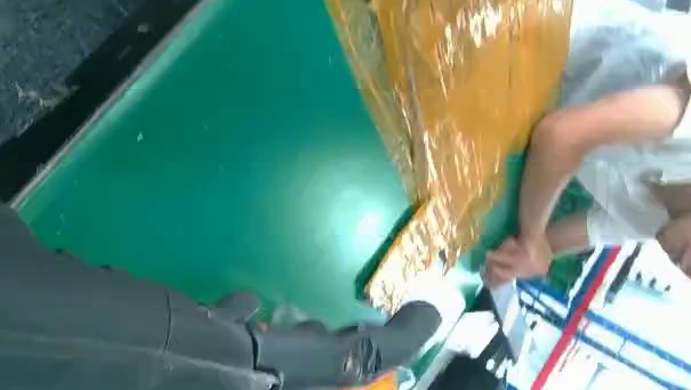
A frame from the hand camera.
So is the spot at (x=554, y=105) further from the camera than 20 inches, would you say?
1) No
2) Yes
2) Yes
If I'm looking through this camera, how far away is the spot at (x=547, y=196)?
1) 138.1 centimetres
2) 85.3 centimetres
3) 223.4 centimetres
2) 85.3 centimetres
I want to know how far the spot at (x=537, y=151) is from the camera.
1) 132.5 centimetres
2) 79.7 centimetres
2) 79.7 centimetres
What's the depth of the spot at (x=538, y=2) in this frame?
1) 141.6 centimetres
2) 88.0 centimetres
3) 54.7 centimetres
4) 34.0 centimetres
3) 54.7 centimetres
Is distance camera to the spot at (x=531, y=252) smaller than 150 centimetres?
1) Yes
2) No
1) Yes
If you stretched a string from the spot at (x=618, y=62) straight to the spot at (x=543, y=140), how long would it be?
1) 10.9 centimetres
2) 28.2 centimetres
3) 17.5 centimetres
3) 17.5 centimetres
